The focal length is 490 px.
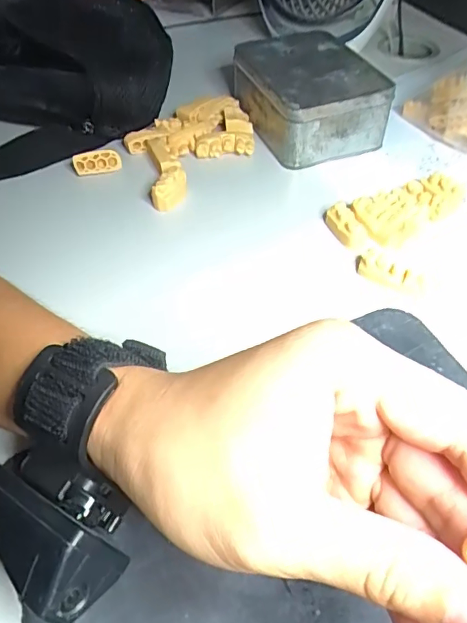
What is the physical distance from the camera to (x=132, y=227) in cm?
39.0

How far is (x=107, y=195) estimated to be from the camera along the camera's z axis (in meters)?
0.373

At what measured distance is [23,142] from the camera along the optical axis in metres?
0.389

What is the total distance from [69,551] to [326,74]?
14.55 inches

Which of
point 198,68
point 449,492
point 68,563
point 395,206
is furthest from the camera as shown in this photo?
point 198,68

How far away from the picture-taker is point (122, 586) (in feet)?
0.660

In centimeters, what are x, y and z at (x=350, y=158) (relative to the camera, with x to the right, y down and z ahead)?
(9.6, -12.5, 40.1)

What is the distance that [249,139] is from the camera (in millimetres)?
397

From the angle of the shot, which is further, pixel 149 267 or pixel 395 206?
pixel 149 267

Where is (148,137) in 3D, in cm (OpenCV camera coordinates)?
(-6.9, -14.0, 39.6)

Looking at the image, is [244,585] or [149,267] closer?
[244,585]

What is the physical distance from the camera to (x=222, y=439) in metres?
0.137

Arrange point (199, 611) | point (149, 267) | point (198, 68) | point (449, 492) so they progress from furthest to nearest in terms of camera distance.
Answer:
point (198, 68) → point (149, 267) → point (199, 611) → point (449, 492)

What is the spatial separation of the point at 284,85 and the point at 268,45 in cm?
6.9

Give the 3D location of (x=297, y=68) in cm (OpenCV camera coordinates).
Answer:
(5.2, -19.7, 39.6)

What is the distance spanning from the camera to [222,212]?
39.7cm

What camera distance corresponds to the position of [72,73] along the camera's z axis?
38.1 centimetres

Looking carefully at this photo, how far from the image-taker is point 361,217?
0.331m

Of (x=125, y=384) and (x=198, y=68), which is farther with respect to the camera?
(x=198, y=68)

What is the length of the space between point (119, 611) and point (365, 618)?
0.322ft

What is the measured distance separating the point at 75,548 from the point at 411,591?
10.6 centimetres

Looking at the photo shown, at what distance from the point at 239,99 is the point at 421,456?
0.385 m

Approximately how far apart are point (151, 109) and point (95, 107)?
4.6 cm
